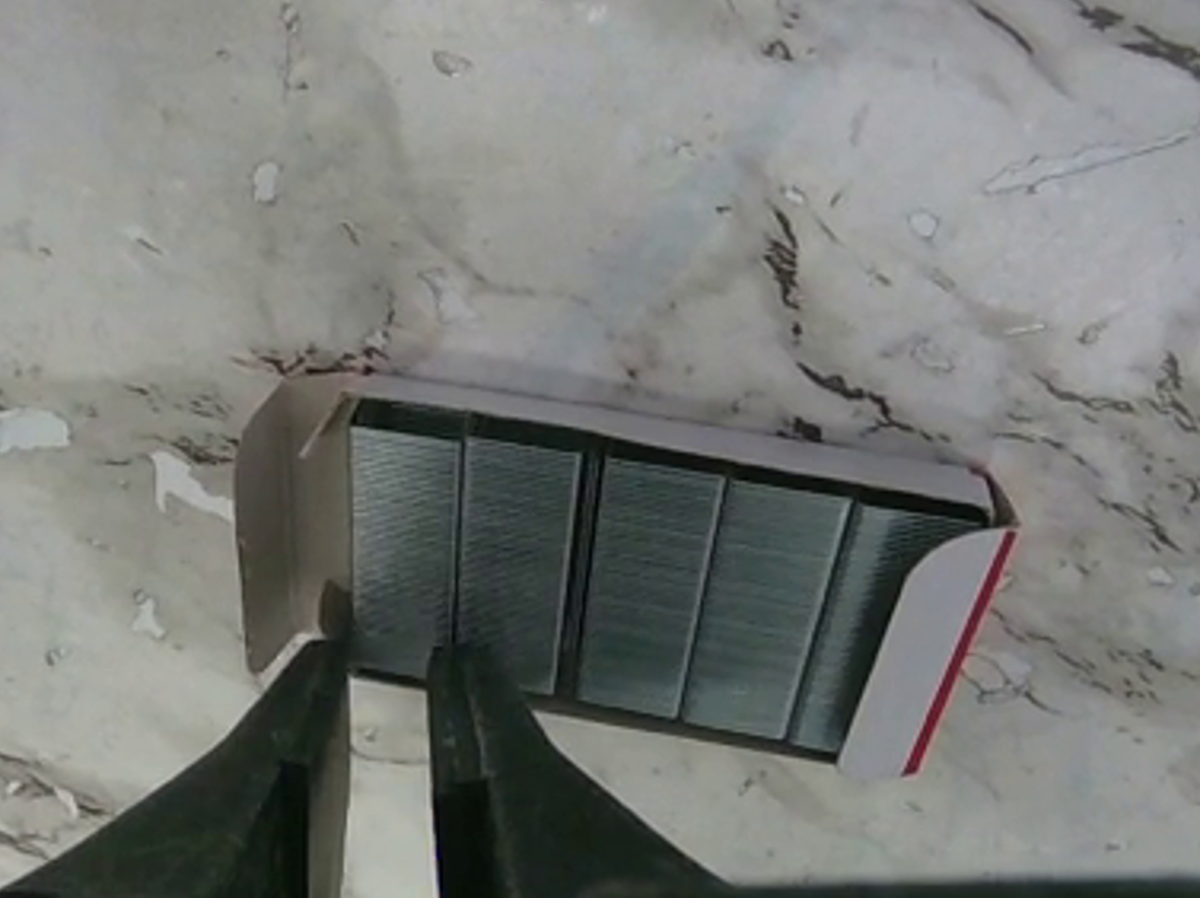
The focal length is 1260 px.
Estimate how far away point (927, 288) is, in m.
0.12
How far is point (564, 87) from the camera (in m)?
0.12
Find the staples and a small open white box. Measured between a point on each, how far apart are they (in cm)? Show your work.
Staples: pixel (650, 581), depth ≈ 13.8 cm
Small open white box: pixel (278, 507), depth ≈ 14.9 cm
Offset across the image ≈ 4.3 cm
Depth offset = 14.9 - 13.8 = 1.1 cm
Straight-line distance = sqrt(offset across the image^2 + depth offset^2) = sqrt(4.3^2 + 1.1^2) = 4.4 cm
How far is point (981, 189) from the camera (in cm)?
11.3
